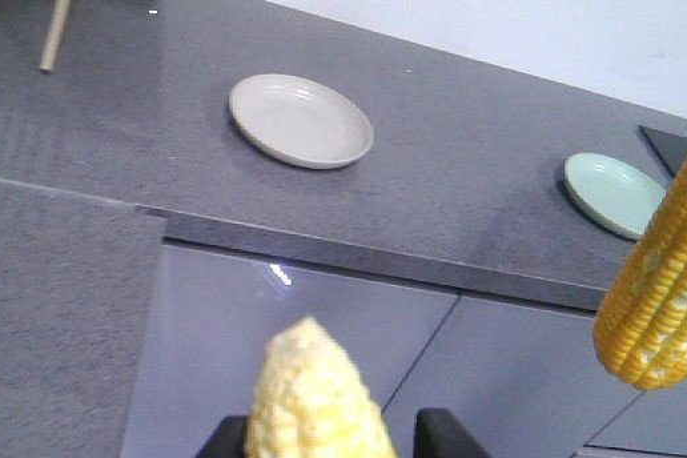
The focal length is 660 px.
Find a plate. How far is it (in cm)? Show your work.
Pixel: (293, 119)
Edge pixels: (230, 95), (369, 147)
Size in pixels = sqrt((369 - 230)^2 + (147 - 95)^2) = 148 px
Real size ≈ 19.3 cm
Distance = focal length * real size / size in pixels = 660 * 19.3 / 148 = 86.1 cm
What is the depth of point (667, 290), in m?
0.267
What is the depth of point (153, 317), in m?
0.847
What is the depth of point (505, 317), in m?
0.892
